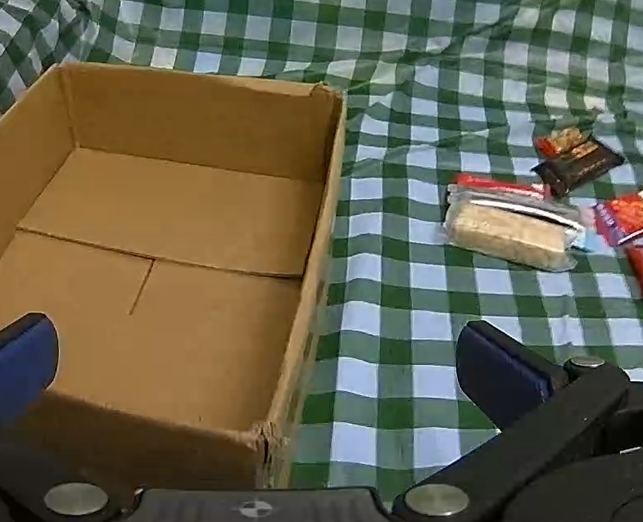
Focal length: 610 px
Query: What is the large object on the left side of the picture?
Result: It is an open brown cardboard box.
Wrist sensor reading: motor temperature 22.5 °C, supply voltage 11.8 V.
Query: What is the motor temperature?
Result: 22.5 °C
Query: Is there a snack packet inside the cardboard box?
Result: No, the cardboard box looks empty.
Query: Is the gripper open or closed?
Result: It is open.
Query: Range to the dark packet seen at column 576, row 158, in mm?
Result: 646 millimeters.
